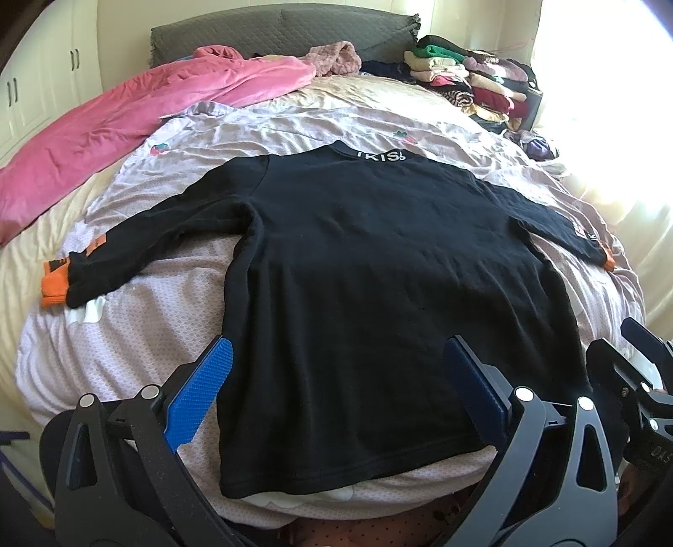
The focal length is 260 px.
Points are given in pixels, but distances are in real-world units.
Q1. How far is the point at (161, 269) away from the point at (162, 403)?
A1. 8.5 inches

Q2. The point at (523, 120) is how far from the camera?
A2. 51.6 inches

Q3. hey which is further back, the point at (308, 200) or the point at (133, 367)
A3. the point at (308, 200)

Q4. I'm trying to tell which is farther from the camera, the point at (470, 80) or the point at (310, 410).
A4. the point at (470, 80)

